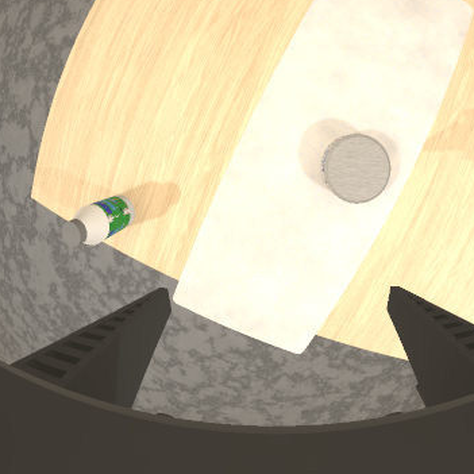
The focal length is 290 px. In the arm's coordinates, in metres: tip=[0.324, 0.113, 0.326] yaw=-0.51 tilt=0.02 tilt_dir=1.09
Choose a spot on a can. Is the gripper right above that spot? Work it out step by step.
Can: at (355, 168)
Where the gripper would land: (278, 193)
Error right in the picture ~ 0.092 m
Error up in the picture ~ 0.036 m
Picture right, in the arm's axes = (cos(yaw), sin(yaw)) = (cos(-0.51), sin(-0.51)) = (0.873, -0.488)
Picture up, in the arm's axes = (-sin(yaw), cos(yaw)) = (0.488, 0.873)
Move = error right * picture right + error up * picture up = 0.092 * (0.873, -0.488) + 0.036 * (0.488, 0.873) = (0.098, -0.013) m
Goal = tip + move = (0.324, 0.113) + (0.098, -0.013) = (0.422, 0.100) m
Length of the move = sqrt(0.098**2 + (-0.013)**2) = 0.099 m
Lined up (within 0.02 m)? 0.099 >= 0.02, so no
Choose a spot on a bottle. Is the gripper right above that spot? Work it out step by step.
Bottle: at (99, 220)
Where the gripper would land: (278, 193)
Error right in the picture ~ -0.211 m
Error up in the picture ~ -0.015 m
Picture right, in the arm's axes = (cos(yaw), sin(yaw)) = (cos(-0.51), sin(-0.51)) = (0.873, -0.488)
Picture up, in the arm's axes = (-sin(yaw), cos(yaw)) = (0.488, 0.873)
Move = error right * picture right + error up * picture up = -0.211 * (0.873, -0.488) + (-0.015) * (0.488, 0.873) = (-0.192, 0.090) m
Goal = tip + move = (0.324, 0.113) + (-0.192, 0.090) = (0.132, 0.203) m
Length of the move = sqrt((-0.192)**2 + 0.090**2) = 0.212 m
Lined up (within 0.02 m)? 0.212 >= 0.02, so no
